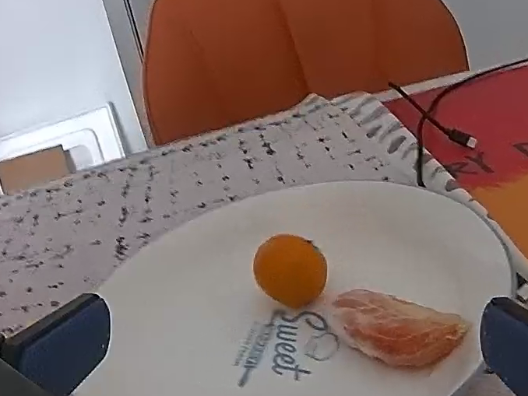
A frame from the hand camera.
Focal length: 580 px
Query: To bring the white plate located at (204,373) to the small orange citrus, should the robot move it toward the left or the right side of the image?
Result: right
Query: Is the small orange citrus slimmer than 6.8cm?
Result: Yes.
Query: To head to the small orange citrus, should the white plate located at (204,373) move down or up in the image?
Result: up
